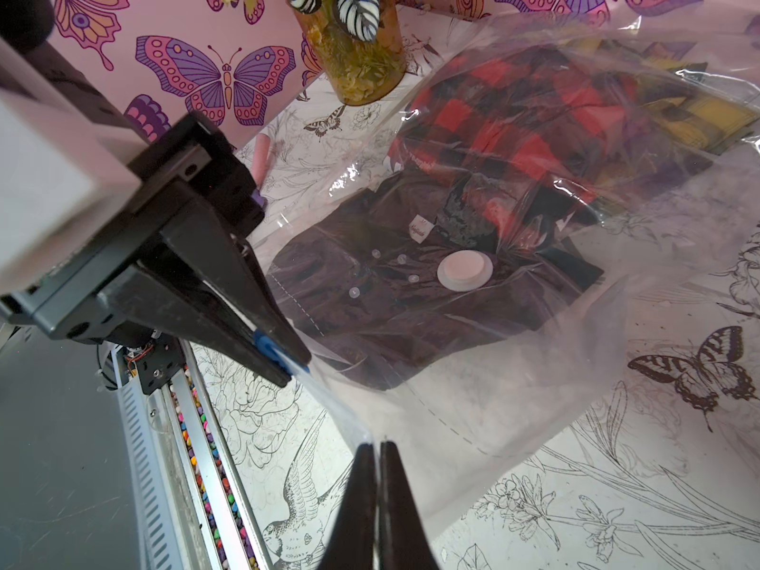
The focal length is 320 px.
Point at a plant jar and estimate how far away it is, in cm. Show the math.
Pixel: (354, 59)
Endpoints: (316, 54), (401, 37)
Size in the image = √((401 - 316)² + (54 - 37)²) = 87 px
Real size ≈ 14.6 cm
Distance = focal length × real size / size in the image = 320 × 14.6 / 87 = 53.7 cm
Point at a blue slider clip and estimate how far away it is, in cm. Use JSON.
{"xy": [268, 345], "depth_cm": 14.1}
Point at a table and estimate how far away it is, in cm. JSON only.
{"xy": [668, 468], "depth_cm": 25.2}
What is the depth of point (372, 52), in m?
0.520
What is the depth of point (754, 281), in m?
0.283
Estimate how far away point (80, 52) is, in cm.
53.3
